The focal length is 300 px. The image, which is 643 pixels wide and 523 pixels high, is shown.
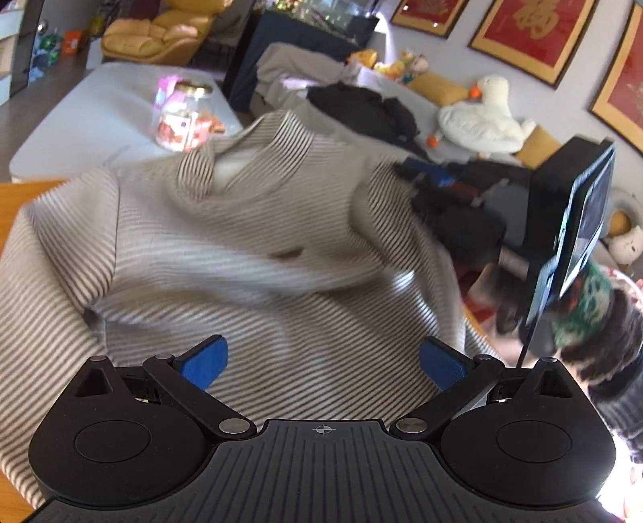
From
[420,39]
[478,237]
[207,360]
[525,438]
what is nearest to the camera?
[525,438]

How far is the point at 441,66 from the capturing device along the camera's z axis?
1.63 meters

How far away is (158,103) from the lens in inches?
27.19

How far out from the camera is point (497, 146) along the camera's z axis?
1200mm

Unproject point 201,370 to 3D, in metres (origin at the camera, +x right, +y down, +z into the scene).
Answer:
(-0.048, 0.042, 0.109)

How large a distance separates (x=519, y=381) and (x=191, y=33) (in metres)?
2.40

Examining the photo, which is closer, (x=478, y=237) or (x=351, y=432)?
(x=351, y=432)

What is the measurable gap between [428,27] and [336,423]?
255.8cm

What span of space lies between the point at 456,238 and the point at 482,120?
4.899 feet

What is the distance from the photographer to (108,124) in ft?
1.75

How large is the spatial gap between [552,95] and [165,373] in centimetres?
187.9

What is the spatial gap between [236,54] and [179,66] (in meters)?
0.63

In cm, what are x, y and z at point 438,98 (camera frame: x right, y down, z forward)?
(69.7, -100.6, 151.6)

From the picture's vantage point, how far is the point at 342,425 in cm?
6.1

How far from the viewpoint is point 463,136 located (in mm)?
1276

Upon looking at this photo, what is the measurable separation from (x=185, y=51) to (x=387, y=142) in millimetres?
1602

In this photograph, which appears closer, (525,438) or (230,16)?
(525,438)

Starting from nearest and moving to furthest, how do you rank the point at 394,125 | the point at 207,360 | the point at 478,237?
the point at 207,360 < the point at 478,237 < the point at 394,125

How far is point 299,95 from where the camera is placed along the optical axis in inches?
56.92

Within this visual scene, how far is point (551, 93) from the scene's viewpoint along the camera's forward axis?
106.1cm

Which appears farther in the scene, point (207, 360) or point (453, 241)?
point (453, 241)

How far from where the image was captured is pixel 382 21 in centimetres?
200.3

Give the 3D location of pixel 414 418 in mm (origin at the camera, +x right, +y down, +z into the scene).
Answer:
(22, 37, 64)
